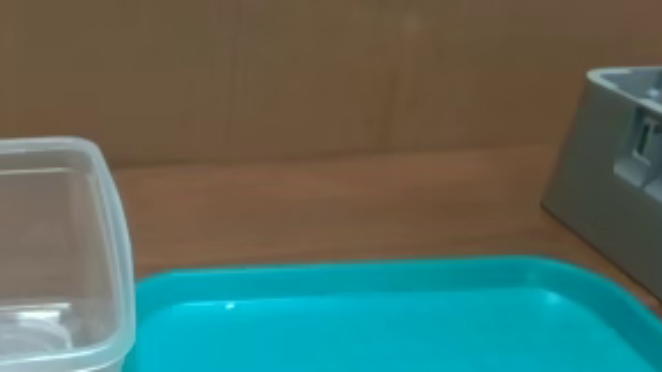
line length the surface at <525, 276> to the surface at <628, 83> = 7.5 in
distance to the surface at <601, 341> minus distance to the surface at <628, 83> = -6.0 in
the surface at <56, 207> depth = 14.6 in
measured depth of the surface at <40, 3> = 21.0 in
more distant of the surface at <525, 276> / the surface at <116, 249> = The surface at <525, 276>
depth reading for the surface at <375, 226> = 21.9 in
